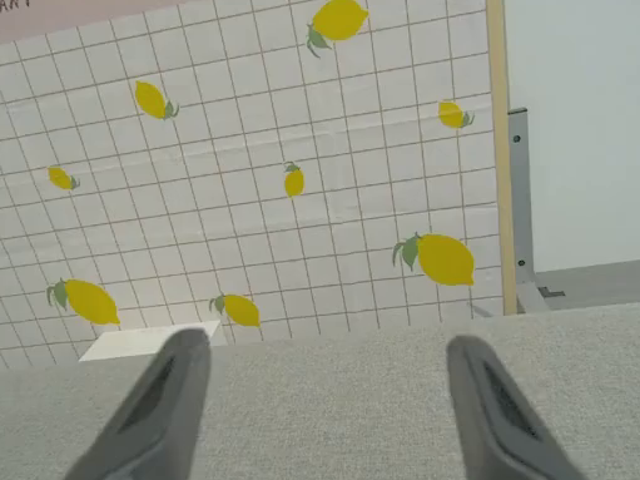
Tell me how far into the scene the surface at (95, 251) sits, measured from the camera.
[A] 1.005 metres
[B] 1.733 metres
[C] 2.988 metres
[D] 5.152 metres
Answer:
A
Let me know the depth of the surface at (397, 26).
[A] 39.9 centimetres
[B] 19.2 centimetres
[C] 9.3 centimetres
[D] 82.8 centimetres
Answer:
D
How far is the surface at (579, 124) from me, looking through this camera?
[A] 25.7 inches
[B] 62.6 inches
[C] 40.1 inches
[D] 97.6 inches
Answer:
C
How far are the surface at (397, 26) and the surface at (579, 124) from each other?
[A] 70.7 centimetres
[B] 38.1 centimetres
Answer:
B
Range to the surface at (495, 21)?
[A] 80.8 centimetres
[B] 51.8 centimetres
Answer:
A
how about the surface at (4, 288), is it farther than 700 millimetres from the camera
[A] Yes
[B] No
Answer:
A
